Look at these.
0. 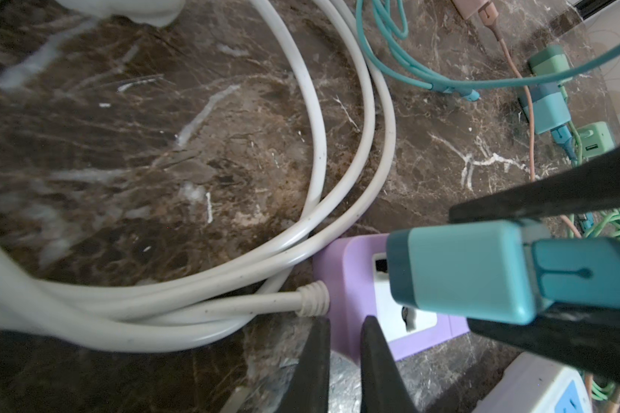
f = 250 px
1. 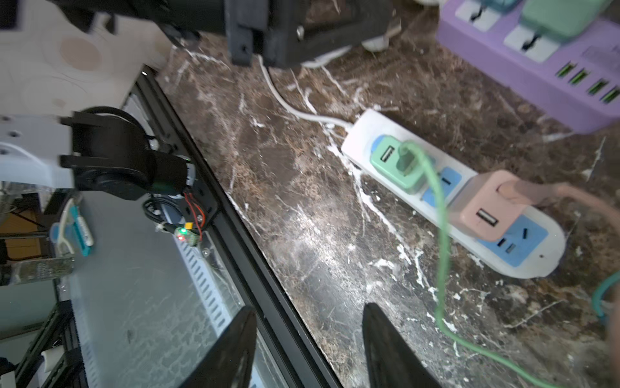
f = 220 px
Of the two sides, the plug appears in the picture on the right.
